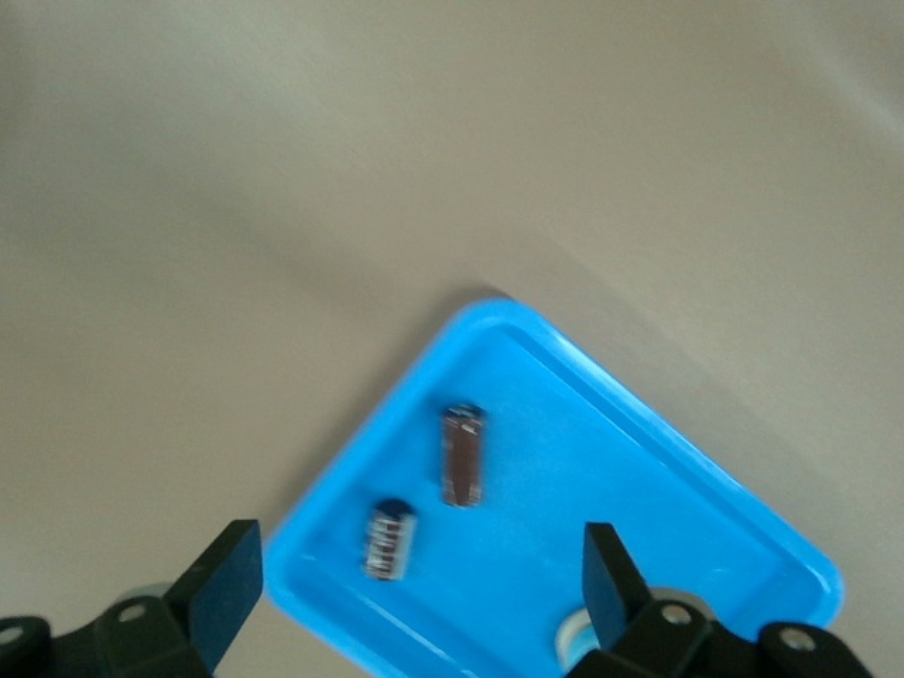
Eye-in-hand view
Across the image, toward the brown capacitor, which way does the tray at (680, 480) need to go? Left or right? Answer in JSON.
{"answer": "left"}

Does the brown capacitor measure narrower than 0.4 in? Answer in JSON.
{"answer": false}

